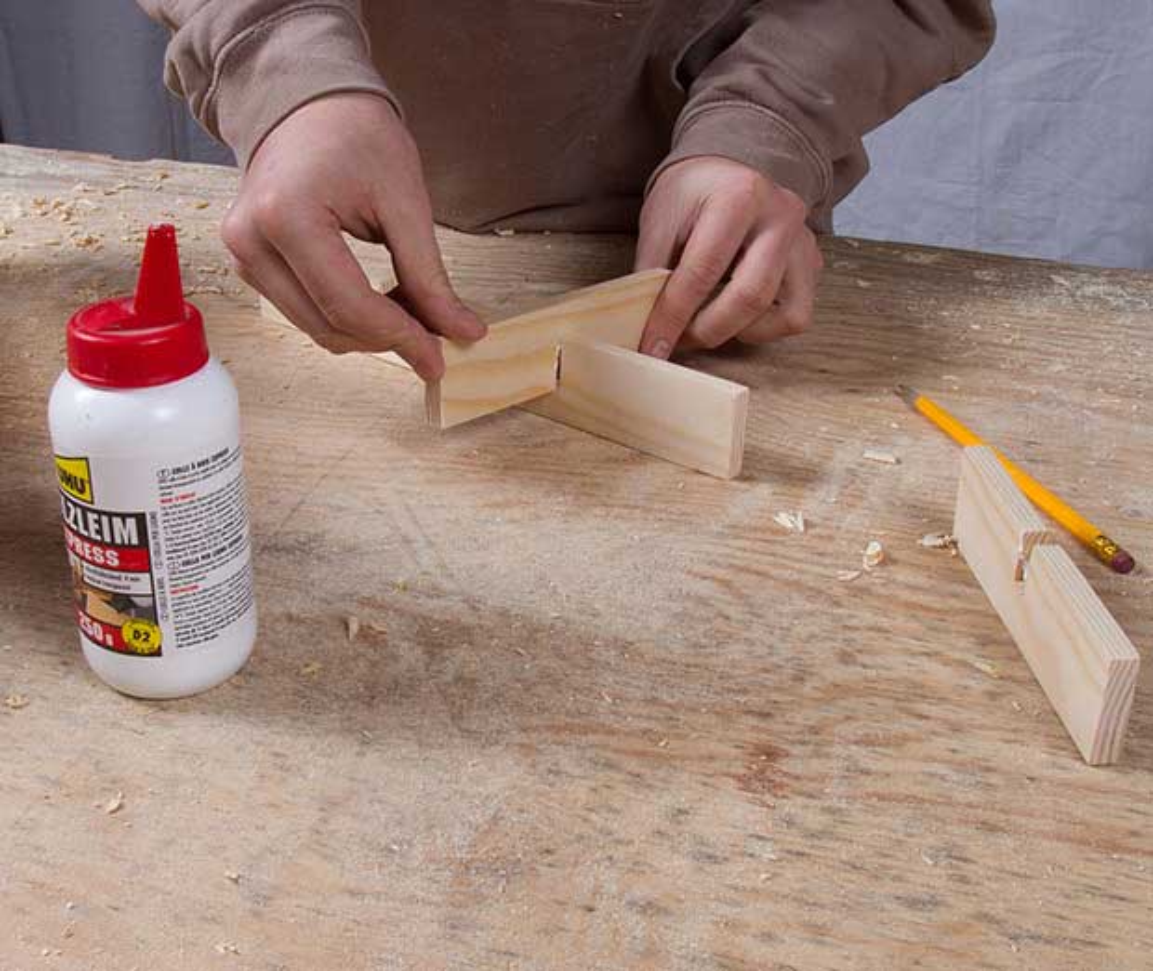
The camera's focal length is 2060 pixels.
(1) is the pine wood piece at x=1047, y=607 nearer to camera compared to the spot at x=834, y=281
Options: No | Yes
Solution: Yes
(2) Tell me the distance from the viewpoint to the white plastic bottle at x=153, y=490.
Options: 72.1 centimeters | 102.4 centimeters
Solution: 72.1 centimeters
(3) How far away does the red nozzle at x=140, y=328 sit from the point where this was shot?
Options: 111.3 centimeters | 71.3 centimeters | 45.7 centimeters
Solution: 71.3 centimeters
